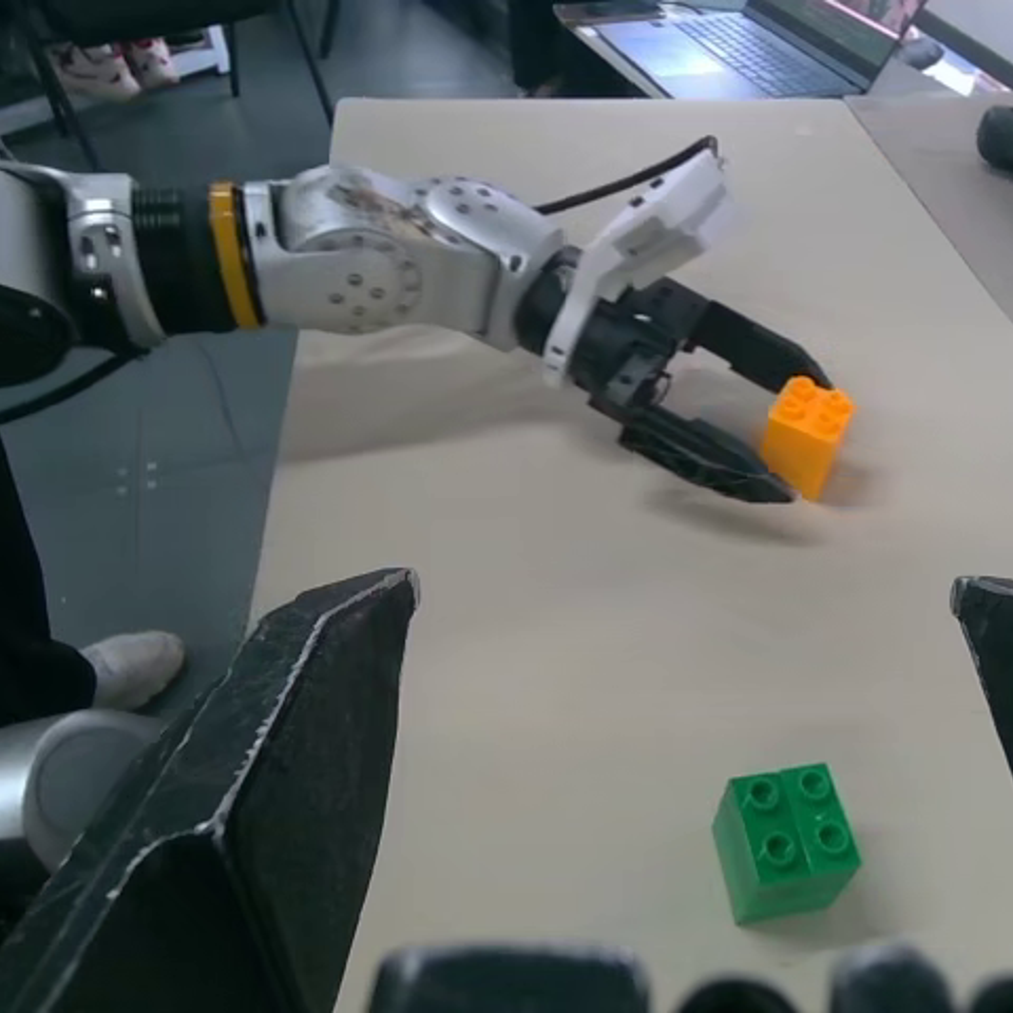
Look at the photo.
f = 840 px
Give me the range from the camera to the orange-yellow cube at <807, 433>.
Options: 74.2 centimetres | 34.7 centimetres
34.7 centimetres

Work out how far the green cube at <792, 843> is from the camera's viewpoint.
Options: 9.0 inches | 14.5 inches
9.0 inches

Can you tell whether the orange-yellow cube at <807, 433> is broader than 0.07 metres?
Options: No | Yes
No

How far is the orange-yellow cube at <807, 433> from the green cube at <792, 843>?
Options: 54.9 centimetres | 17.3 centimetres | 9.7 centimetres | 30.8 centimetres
17.3 centimetres

